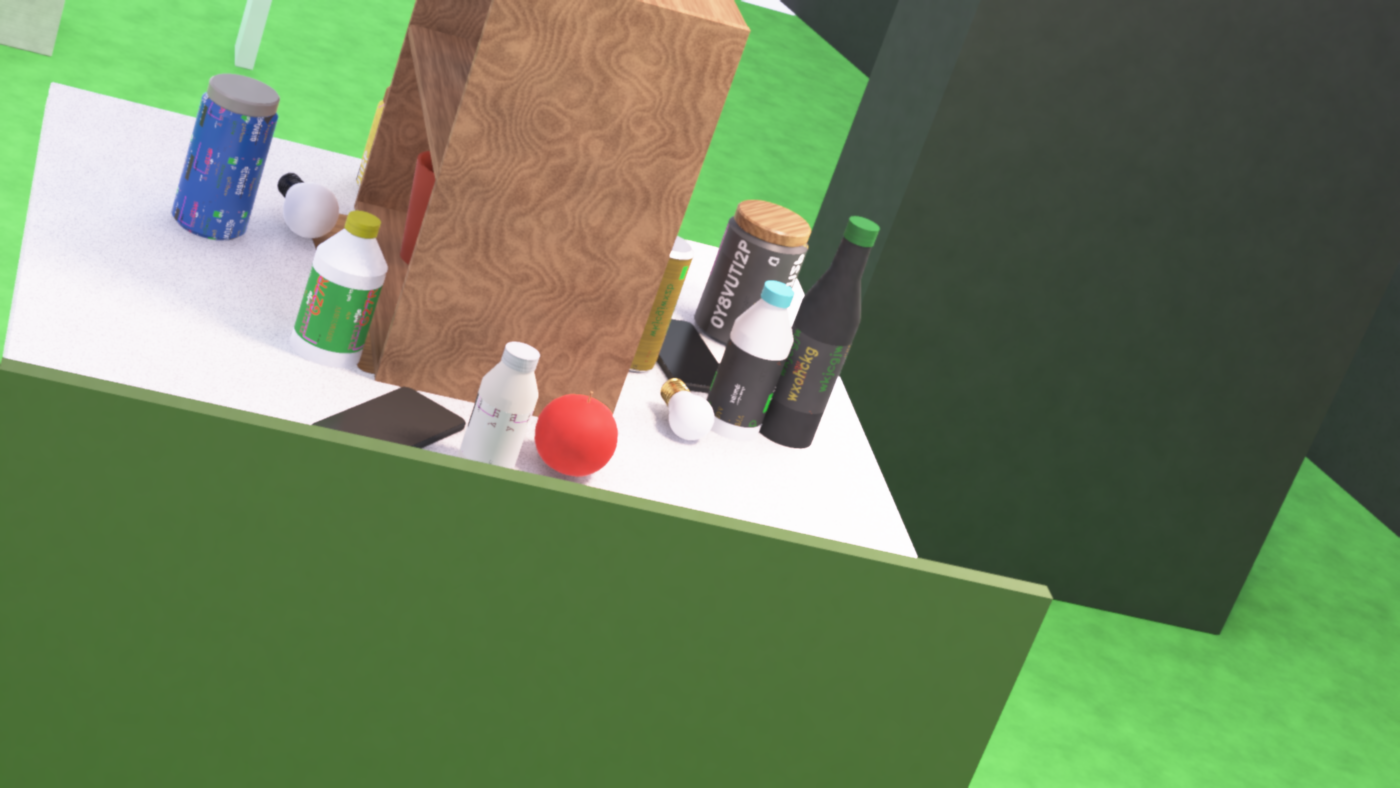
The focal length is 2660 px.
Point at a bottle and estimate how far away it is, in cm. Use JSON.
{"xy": [820, 342], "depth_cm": 252.4}
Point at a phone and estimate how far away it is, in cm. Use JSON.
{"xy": [398, 419], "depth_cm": 233.5}
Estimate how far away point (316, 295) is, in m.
2.38
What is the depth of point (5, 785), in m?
2.11
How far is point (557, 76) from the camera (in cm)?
229.7
